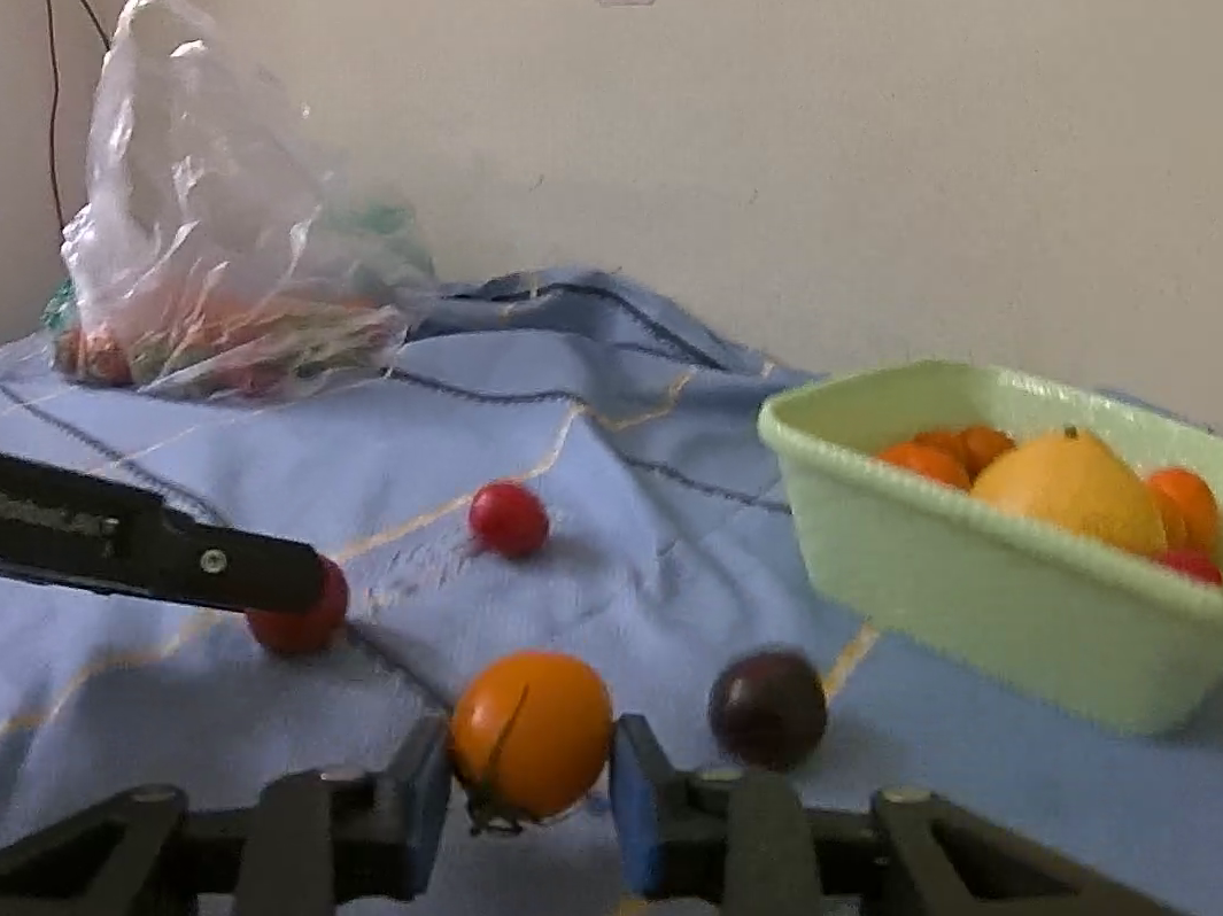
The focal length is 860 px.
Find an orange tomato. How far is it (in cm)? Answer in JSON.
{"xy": [531, 731], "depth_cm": 13.3}
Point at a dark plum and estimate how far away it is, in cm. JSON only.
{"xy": [767, 709], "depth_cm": 18.1}
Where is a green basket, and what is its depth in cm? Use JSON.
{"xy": [1040, 589], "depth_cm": 18.4}
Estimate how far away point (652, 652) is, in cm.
23.1
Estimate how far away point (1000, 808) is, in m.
0.168
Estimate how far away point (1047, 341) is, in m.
0.328
